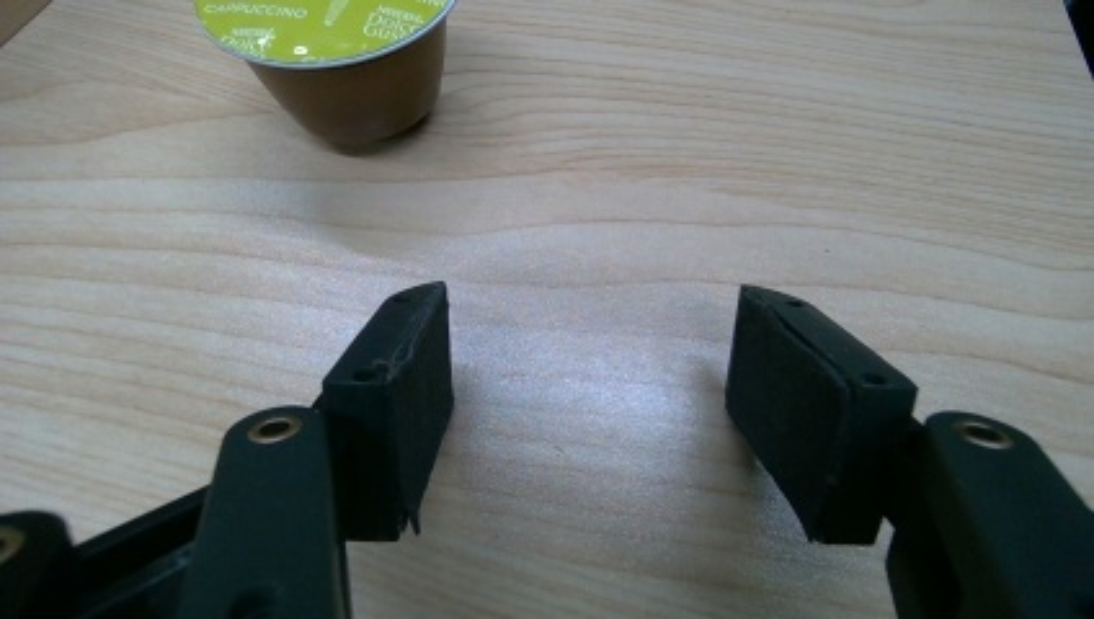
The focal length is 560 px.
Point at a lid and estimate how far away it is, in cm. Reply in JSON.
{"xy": [282, 32], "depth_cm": 10.5}
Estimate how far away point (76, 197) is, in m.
0.132
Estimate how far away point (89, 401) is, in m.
0.107
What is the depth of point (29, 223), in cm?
12.8
